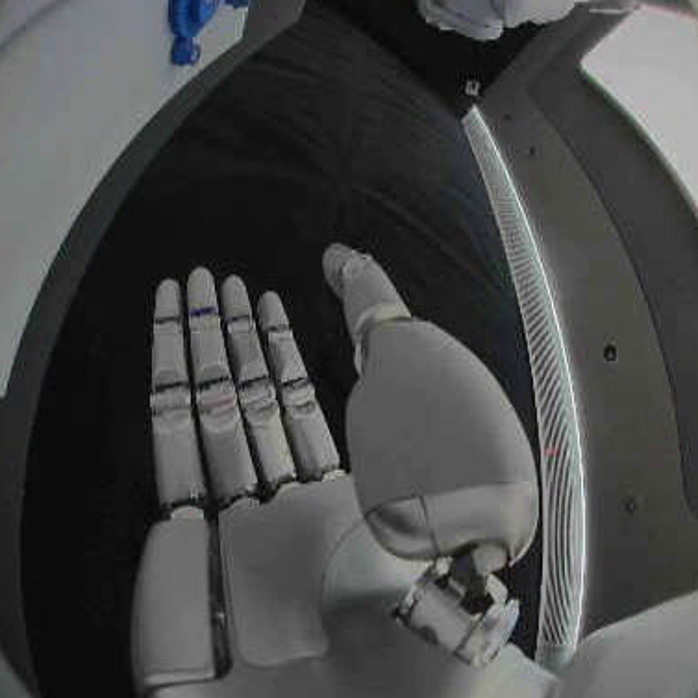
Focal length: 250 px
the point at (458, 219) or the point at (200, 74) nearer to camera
Going with the point at (200, 74).
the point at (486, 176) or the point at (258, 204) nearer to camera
Going with the point at (258, 204).
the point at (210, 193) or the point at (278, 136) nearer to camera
Going with the point at (210, 193).
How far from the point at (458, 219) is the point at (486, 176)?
Roughly 1.082 metres in a straight line.
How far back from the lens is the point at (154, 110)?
I'd estimate 0.138 metres.
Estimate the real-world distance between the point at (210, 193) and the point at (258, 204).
Straight line: 0.159 metres.
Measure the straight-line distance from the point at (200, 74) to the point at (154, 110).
About 0.089 metres, straight-line.
